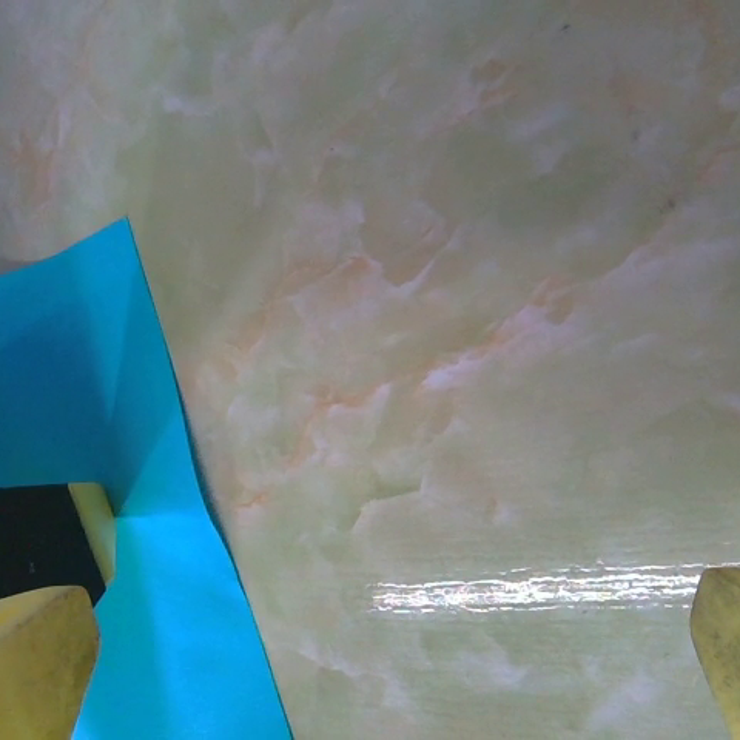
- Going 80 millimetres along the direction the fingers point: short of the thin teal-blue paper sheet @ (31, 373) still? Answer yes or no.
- yes
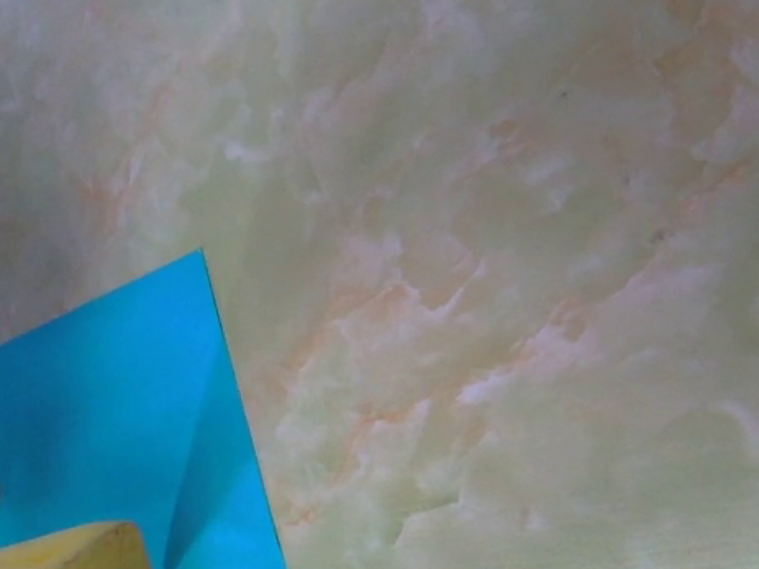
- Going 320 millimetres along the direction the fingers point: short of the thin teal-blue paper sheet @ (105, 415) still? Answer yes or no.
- no
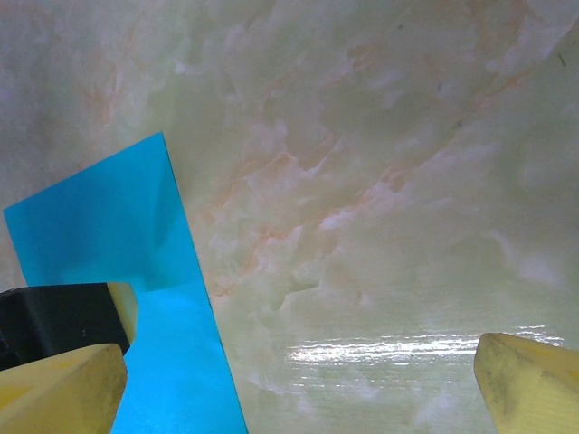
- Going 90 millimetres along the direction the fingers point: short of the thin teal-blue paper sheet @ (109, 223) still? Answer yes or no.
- yes
